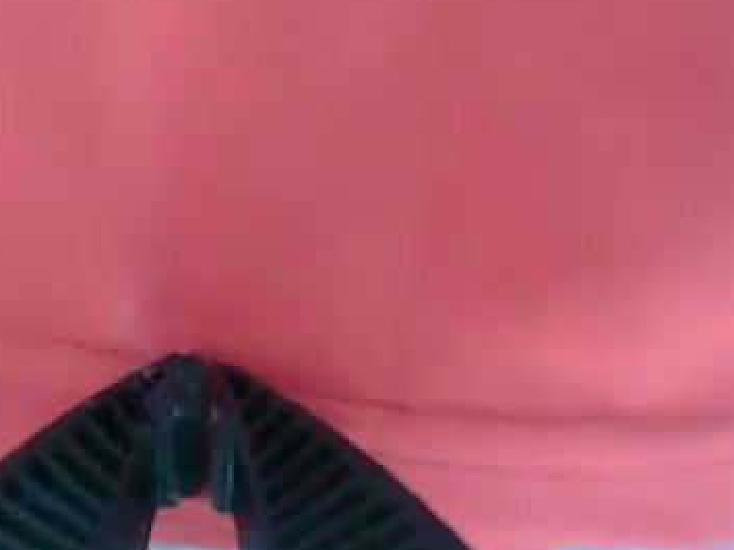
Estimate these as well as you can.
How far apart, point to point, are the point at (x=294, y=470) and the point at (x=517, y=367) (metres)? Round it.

0.05 metres.

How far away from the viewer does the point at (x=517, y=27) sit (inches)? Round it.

5 inches.

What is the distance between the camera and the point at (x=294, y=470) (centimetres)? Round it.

11 centimetres.

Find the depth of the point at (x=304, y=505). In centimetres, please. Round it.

10 centimetres.

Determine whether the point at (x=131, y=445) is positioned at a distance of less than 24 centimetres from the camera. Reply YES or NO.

YES.

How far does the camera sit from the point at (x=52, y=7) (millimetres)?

119 millimetres.

